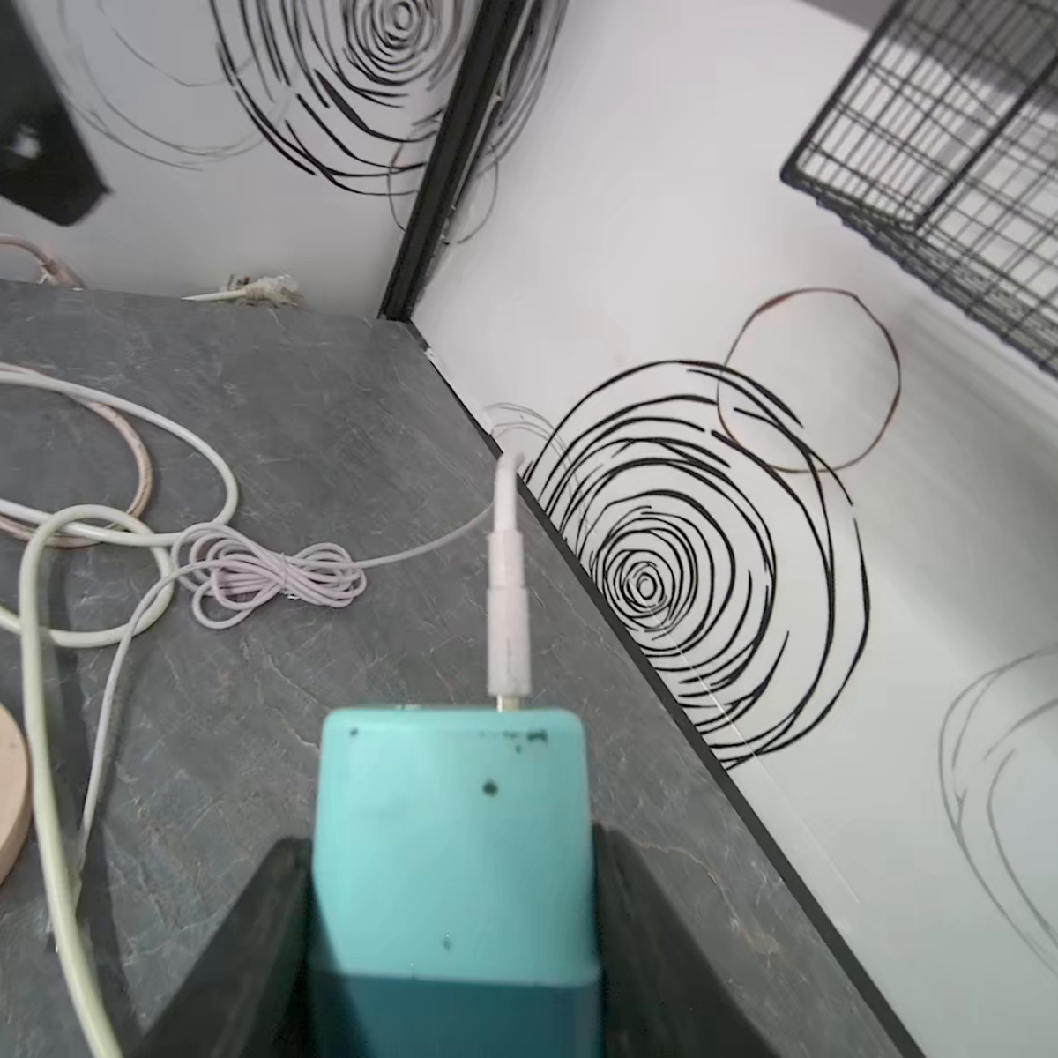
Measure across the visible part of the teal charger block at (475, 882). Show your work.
Actual size ~ 3.8 cm
Opposite edges: (313, 882), (593, 882)
Size in the image = 593 - 313 = 280 px
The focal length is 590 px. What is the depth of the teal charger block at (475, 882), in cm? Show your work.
Distance from the camera = focal length * actual size / size in the image = 590 * 3.8 / 280 = 8.0 cm
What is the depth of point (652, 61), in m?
0.48
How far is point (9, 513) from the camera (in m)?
0.33
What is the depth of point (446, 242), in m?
0.69
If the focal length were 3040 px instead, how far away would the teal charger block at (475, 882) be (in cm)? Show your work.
Distance from the camera = focal length * actual size / size in the image = 3040 * 3.8 / 280 = 41.3 cm
